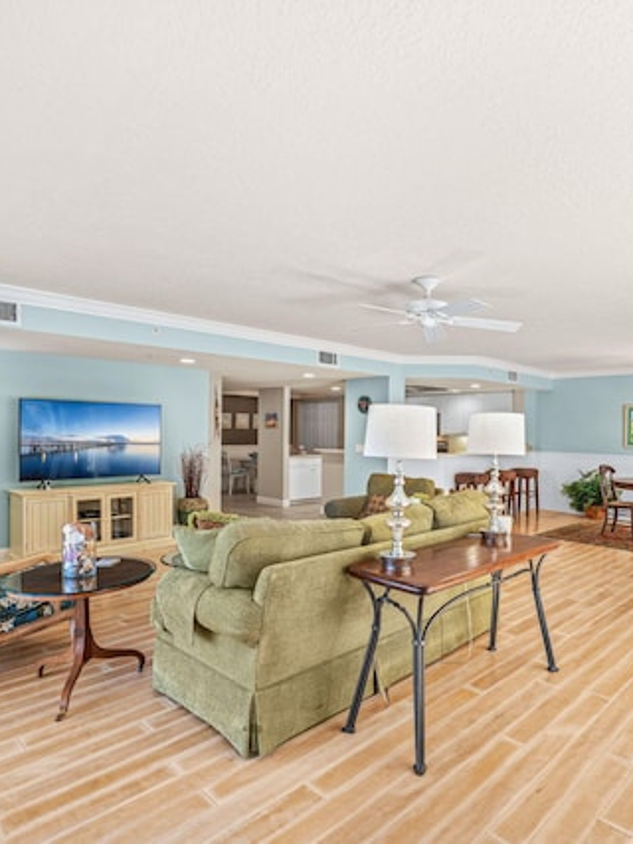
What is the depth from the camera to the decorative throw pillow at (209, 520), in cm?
366.0
